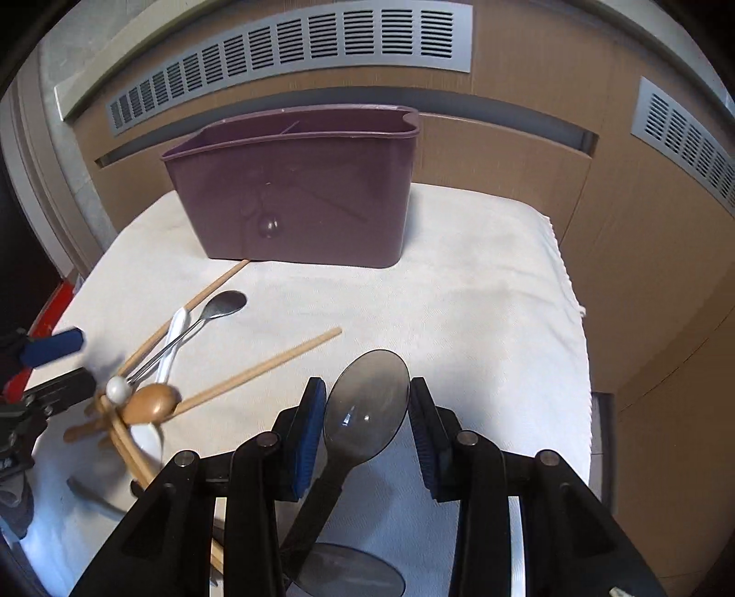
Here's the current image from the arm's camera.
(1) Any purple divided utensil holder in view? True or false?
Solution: true
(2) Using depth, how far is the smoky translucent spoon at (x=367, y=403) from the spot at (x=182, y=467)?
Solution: approx. 77 millimeters
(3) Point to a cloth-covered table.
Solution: (x=482, y=285)
